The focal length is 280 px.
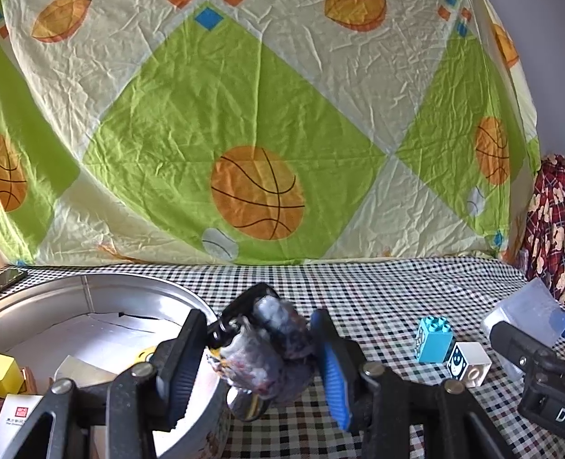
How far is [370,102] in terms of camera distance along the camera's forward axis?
44.7 cm

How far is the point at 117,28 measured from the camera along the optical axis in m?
0.328

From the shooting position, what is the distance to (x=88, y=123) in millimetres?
365

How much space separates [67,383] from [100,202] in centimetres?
45.8

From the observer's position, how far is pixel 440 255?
54.4 centimetres

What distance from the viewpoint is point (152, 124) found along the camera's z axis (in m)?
0.391

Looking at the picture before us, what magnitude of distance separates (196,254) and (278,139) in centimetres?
24.7

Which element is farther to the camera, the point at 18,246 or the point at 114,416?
the point at 18,246

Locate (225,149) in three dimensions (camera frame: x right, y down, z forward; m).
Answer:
(-0.088, -0.127, 0.425)

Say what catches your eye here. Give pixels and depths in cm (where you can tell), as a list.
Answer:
- round metal tin (14, 312)
- white cube (468, 363): 19.8 cm
- blue brick (431, 339): 24.1 cm

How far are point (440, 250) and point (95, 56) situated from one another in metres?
0.771

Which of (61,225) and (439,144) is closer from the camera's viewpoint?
(61,225)

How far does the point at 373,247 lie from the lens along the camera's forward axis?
0.534 m

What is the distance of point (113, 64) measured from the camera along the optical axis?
0.346m

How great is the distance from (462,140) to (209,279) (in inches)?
22.87

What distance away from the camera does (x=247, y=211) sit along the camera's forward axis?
46.1cm

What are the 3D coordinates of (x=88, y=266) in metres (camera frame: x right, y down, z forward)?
(-0.372, 0.068, 0.440)

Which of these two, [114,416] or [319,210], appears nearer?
[114,416]
